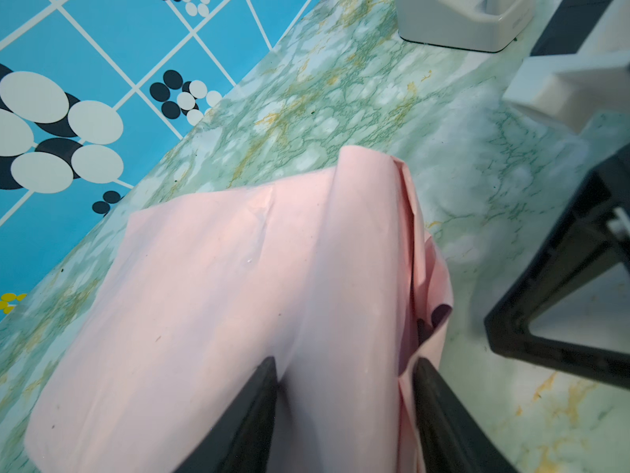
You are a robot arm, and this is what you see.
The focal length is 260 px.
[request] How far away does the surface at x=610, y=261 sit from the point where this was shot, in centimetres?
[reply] 8.8 centimetres.
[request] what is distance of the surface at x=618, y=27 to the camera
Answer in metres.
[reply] 0.079 metres.
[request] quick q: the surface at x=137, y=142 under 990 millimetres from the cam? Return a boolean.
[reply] True
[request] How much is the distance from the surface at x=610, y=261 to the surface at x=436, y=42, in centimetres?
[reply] 23.1 centimetres.
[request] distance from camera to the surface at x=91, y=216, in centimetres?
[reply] 45.3 centimetres.
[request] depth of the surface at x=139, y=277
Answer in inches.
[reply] 7.2 inches.
